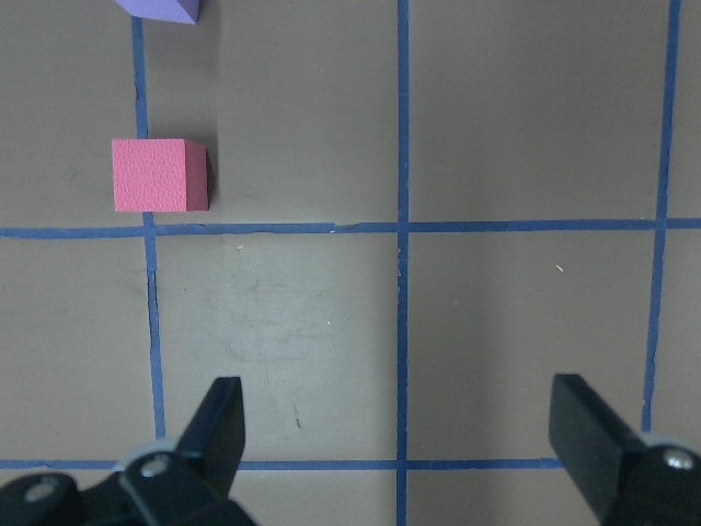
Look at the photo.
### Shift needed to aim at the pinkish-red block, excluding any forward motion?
Jog 182 millimetres left and 54 millimetres up.

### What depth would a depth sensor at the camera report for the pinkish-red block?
Maybe 420 millimetres.

